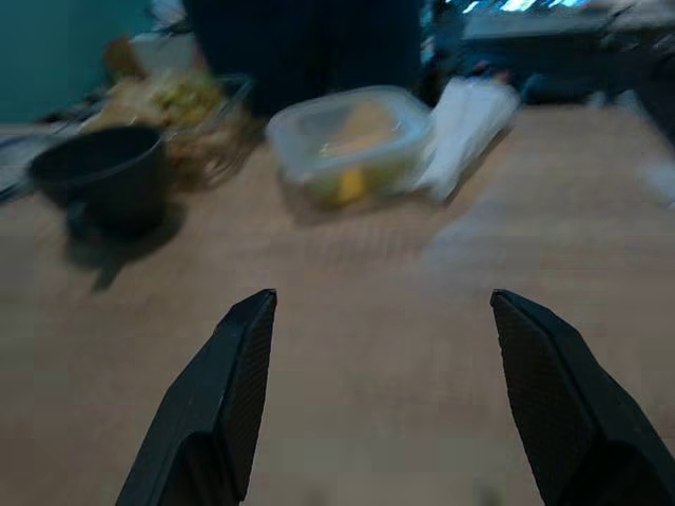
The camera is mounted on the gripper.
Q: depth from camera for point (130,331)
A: 9.8 inches.
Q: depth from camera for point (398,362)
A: 7.9 inches.
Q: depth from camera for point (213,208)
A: 13.9 inches.
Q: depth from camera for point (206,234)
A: 12.8 inches.
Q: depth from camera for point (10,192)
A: 16.4 inches.
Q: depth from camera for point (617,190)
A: 11.3 inches.
